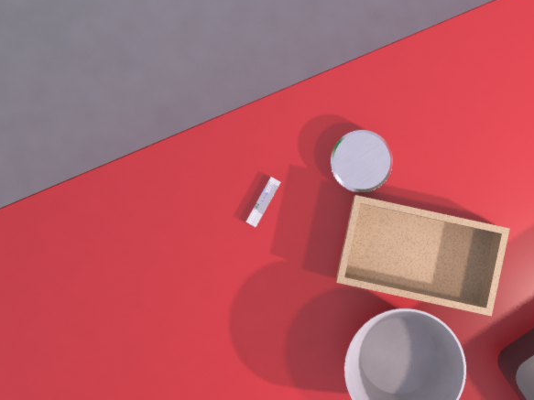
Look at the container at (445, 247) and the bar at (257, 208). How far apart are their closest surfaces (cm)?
Approx. 10.4 cm.
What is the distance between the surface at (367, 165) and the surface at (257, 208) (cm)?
Approx. 16.3 cm.
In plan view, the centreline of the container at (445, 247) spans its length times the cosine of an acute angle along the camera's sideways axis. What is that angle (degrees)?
Approx. 12°.
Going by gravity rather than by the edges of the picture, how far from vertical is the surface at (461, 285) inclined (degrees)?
Approx. 90°.
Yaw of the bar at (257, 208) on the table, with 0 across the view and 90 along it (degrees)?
Approx. 61°.
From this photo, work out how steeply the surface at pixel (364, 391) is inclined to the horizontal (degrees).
Approx. 76°.
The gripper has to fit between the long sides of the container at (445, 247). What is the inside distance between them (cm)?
Approx. 10.0 cm.
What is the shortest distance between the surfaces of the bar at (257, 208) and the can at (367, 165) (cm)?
Approx. 7.3 cm.
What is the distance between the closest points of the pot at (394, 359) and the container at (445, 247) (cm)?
Approx. 1.4 cm.
